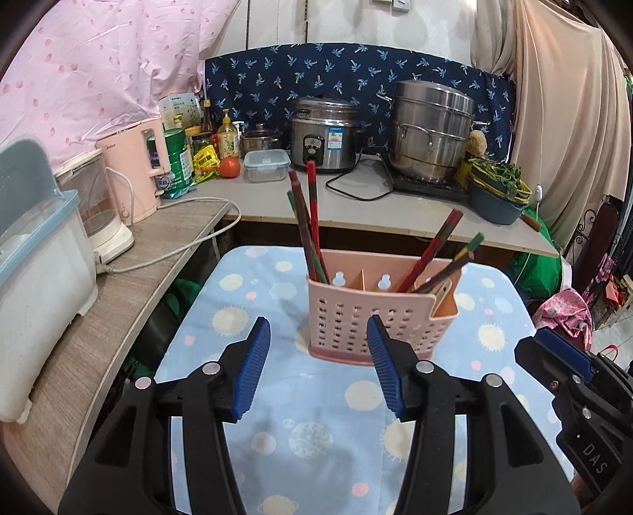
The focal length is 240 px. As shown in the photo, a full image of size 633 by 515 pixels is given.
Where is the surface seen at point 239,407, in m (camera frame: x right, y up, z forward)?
(-0.024, -0.047, 0.063)

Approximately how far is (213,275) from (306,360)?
263 mm

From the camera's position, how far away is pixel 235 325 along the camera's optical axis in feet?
1.202

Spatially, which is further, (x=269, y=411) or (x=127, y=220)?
(x=127, y=220)

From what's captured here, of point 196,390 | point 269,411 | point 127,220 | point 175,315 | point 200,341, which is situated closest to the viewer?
point 196,390

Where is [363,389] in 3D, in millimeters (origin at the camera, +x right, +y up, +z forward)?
(61, -175, 285)

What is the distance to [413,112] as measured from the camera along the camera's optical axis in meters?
0.589

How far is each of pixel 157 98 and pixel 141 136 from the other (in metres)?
0.456

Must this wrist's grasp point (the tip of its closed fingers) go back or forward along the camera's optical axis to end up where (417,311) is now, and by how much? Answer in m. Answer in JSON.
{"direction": "forward", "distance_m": 0.113}

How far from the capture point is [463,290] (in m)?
0.430

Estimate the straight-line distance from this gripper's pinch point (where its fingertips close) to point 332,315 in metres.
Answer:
0.142

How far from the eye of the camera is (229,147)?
33.41 inches

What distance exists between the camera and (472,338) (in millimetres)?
337

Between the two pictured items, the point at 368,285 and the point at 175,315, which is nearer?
the point at 368,285

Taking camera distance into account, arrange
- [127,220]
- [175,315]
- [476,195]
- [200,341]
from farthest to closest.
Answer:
[476,195] > [175,315] > [127,220] > [200,341]

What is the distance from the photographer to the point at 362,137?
1.004 m

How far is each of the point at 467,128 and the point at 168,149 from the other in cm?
90.1

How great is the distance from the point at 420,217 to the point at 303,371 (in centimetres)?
49.7

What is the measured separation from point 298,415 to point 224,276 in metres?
0.303

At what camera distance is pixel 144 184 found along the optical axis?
47.5 cm

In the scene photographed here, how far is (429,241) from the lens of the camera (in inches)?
23.52

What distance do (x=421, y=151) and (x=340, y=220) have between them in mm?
352

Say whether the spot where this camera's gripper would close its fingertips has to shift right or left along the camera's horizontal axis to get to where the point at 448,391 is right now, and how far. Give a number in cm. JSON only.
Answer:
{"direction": "right", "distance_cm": 4.1}

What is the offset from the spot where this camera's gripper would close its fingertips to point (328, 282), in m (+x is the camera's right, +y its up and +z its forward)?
(0.015, 0.003, 0.173)

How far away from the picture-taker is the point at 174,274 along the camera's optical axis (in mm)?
372

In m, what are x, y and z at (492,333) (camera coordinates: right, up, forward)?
(0.315, -0.138, 0.339)

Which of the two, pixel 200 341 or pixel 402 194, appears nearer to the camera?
pixel 200 341
